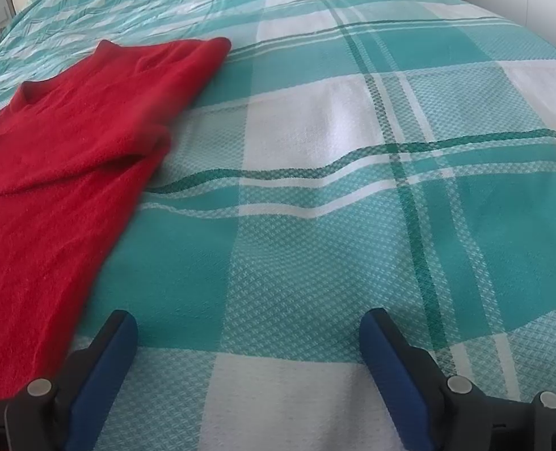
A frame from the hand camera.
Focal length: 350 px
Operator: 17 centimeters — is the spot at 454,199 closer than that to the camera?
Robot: yep
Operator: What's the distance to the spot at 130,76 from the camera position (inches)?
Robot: It's about 10.4 inches away.
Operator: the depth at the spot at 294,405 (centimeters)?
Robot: Approximately 9.1 centimeters.
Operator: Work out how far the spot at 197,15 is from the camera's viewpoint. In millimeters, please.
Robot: 480 millimeters.
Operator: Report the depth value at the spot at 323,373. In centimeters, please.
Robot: 9.7 centimeters or so.
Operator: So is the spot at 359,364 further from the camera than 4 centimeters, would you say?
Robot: yep
